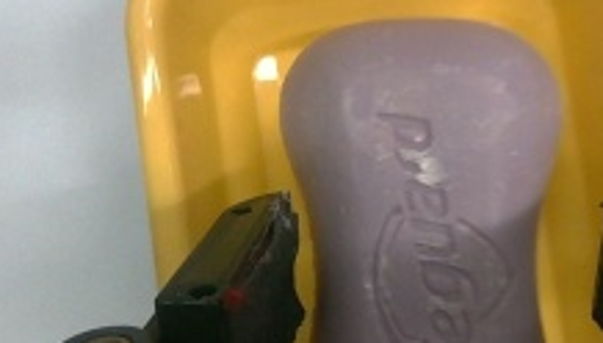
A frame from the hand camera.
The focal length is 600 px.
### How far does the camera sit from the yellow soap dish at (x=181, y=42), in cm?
roughly 11.5 centimetres

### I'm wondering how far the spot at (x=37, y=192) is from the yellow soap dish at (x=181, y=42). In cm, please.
roughly 5.7 centimetres

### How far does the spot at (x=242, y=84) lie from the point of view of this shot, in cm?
roughly 13.0 centimetres

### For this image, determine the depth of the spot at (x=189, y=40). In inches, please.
roughly 4.7 inches

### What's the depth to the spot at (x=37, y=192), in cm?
roughly 14.7 centimetres

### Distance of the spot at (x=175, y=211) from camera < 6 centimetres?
no

